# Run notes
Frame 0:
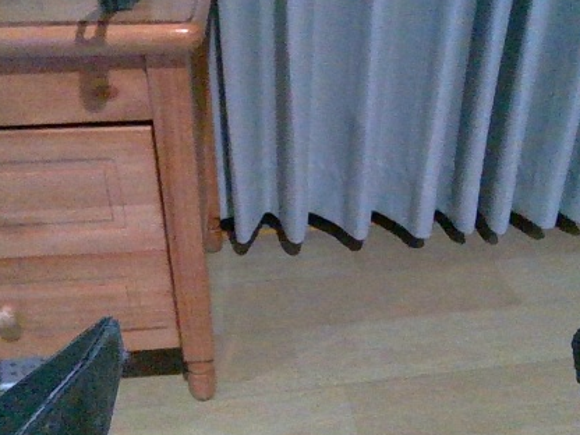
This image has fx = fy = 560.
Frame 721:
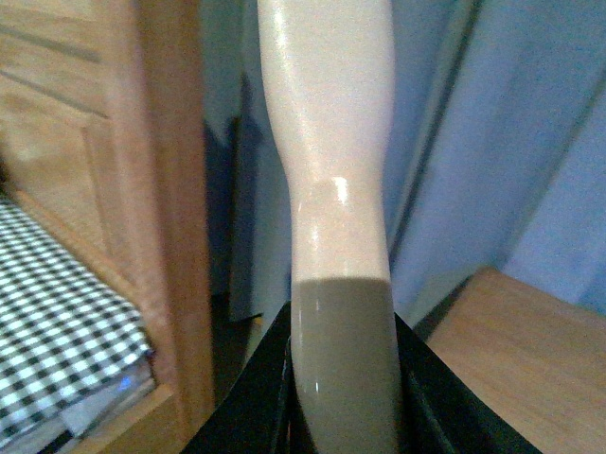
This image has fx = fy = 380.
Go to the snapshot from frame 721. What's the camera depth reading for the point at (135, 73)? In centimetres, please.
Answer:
About 28.6 centimeters.
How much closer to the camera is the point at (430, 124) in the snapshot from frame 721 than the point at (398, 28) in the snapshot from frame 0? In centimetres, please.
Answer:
33.5 centimeters.
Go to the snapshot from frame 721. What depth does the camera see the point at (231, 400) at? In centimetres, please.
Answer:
About 6.6 centimeters.
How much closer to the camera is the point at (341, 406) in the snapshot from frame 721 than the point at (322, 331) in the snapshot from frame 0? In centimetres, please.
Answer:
82.7 centimeters.
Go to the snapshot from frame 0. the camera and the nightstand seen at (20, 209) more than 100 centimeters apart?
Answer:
No.
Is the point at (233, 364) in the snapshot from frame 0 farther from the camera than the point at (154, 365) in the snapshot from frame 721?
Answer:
Yes.
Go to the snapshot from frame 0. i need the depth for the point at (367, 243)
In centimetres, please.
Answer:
About 109.1 centimeters.
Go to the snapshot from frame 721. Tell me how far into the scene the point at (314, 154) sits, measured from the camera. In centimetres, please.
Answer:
About 9.0 centimeters.
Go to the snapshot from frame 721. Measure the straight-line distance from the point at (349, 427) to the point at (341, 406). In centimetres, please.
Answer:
About 0.4 centimeters.
